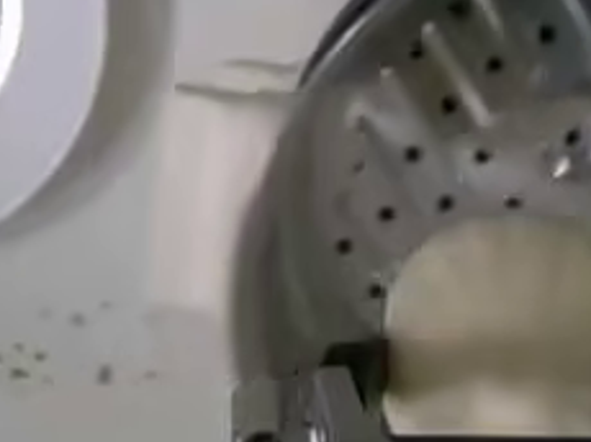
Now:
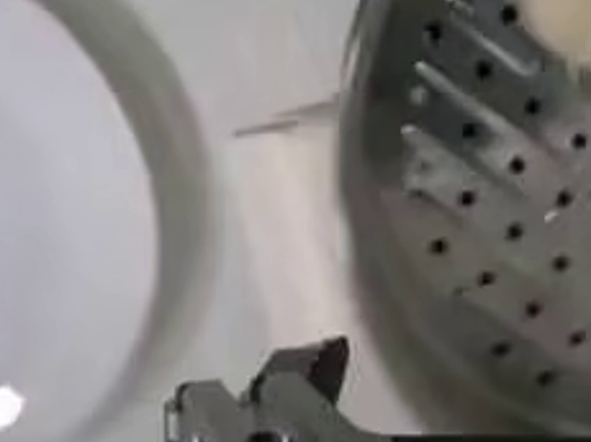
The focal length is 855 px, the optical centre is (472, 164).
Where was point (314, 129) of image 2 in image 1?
[262, 115]
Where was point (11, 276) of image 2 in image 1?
out of view
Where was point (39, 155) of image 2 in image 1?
out of view
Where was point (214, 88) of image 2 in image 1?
out of view
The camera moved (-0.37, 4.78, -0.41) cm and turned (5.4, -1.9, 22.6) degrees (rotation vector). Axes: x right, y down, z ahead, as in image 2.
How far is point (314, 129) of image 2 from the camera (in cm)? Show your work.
Same point in image 1: (262, 115)
Lens distortion: small
Without the rotation = (262, 115) rotated by (-5.4, 1.9, -22.6) degrees = (303, 272)
Disparity in y = 272 - 129 = 143 px
Pixels from centre = 272 - 164 = 108 px
Depth = (focal length * move down - pixels from centre * move ahead) / disparity = (855 * 4.78 - 108 * (-0.41)) / 143 = (4086.9 - (-44.28)) / 143 = 4131.18 / 143 = 28.9 cm
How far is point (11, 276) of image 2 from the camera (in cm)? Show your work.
Same point in image 1: out of view, so can't triangulate
Estimated depth: about 47.1 cm
